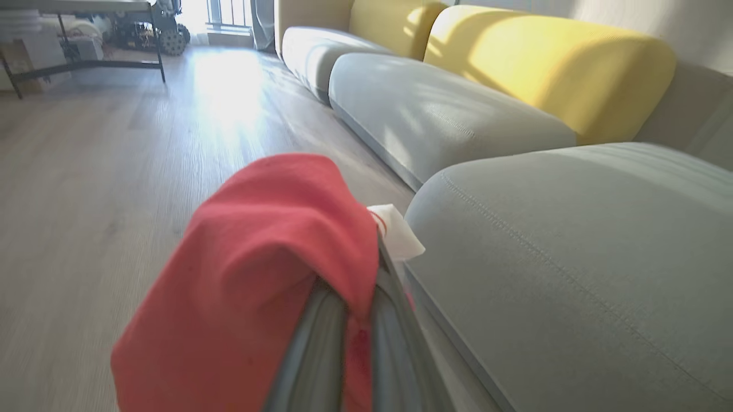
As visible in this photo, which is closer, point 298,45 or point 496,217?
point 496,217

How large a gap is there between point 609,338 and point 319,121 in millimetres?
1508

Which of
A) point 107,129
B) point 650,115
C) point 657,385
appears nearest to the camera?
point 657,385

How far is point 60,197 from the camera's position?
0.81 m

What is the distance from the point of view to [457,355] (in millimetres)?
582

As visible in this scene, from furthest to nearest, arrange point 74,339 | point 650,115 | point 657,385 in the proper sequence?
point 650,115, point 74,339, point 657,385

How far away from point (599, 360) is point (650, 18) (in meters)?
1.37

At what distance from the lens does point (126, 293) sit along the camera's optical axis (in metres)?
0.60

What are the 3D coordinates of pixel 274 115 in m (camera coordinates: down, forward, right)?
(-0.456, 1.574, -0.502)

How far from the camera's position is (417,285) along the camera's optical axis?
2.015 ft

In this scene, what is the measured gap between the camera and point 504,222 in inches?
17.30

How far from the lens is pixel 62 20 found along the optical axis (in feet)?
5.96

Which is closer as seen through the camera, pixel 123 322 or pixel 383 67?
pixel 123 322

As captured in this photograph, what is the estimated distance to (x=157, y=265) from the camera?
672 millimetres

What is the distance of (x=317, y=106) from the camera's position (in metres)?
1.81

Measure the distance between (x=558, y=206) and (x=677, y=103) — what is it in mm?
1028

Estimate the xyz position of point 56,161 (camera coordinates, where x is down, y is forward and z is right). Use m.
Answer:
(-0.132, 0.966, -1.104)

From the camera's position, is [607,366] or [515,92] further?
[515,92]

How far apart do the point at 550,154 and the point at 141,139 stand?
1.46 meters

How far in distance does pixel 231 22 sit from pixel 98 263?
3.39 m

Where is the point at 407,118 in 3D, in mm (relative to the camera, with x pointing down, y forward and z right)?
(-280, 995, 152)

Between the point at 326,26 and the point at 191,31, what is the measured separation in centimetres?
149.5

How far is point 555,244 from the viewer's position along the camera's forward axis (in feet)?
1.28
